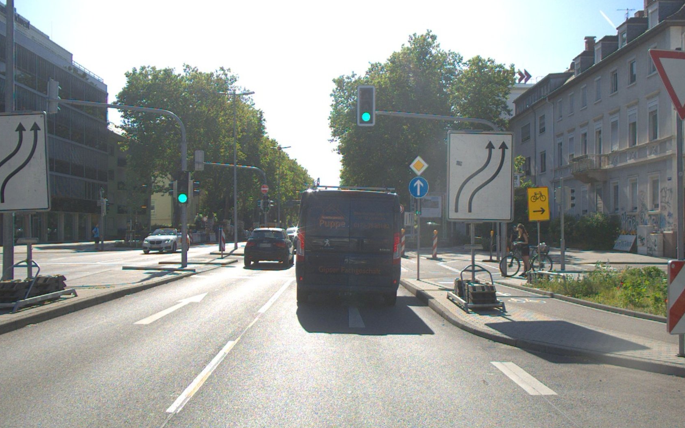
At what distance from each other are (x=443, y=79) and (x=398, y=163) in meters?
10.2

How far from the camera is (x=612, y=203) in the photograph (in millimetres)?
41626

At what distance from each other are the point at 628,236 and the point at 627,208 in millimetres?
1717

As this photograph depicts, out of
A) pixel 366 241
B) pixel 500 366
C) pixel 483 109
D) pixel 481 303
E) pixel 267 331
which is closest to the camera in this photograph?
pixel 500 366

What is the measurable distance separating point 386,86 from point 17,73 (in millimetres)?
31950

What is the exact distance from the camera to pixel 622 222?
4003 centimetres

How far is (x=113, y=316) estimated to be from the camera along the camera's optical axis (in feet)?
35.6

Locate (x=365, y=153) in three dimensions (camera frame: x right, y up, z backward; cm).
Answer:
(222, 563, -6390)

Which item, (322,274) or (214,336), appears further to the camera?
(322,274)

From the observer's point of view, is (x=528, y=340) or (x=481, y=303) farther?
(x=481, y=303)

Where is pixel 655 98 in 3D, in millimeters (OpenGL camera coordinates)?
(17108, 6021, -35832)

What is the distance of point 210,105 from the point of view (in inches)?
2761

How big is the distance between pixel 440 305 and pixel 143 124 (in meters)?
65.0

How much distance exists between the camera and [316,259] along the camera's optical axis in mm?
12190

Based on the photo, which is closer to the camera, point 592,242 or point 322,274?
point 322,274

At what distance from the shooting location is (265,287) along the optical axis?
16.3 metres

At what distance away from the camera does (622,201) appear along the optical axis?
4001cm

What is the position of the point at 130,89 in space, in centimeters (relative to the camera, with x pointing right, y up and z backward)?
(-2191, 1222, -6799)

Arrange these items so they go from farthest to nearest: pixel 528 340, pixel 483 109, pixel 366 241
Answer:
pixel 483 109, pixel 366 241, pixel 528 340

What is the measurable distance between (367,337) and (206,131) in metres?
63.2

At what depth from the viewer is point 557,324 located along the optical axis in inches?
376

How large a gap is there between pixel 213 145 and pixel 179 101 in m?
8.80

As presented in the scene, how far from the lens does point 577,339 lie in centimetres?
824
